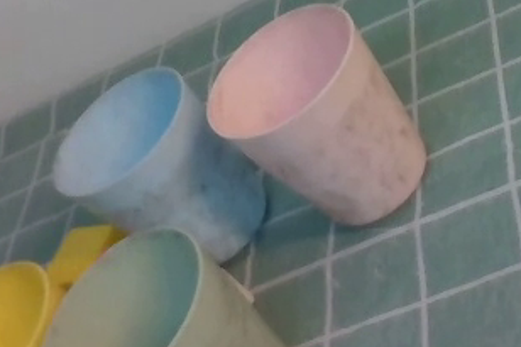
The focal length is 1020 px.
The longest measurement of the pink cup at (x=293, y=85) is around 10.3 centimeters.
The distance of the pink cup at (x=293, y=85) from the light blue cup at (x=142, y=161) is about 7.6 centimeters.
The pink cup at (x=293, y=85) is approximately 6.4 centimeters in width.
